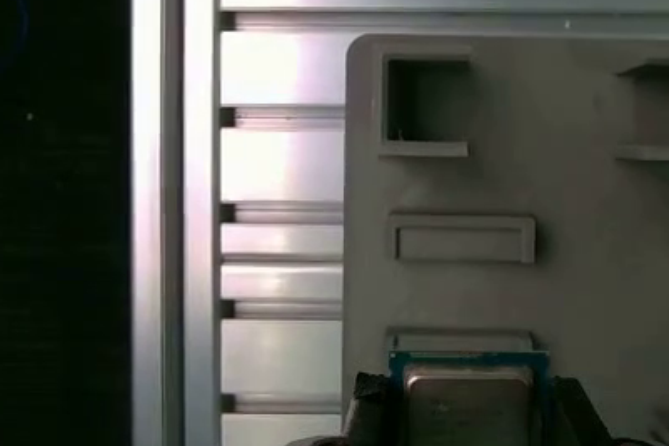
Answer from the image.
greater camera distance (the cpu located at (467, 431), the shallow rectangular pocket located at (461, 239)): the shallow rectangular pocket
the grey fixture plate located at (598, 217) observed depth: 27 centimetres
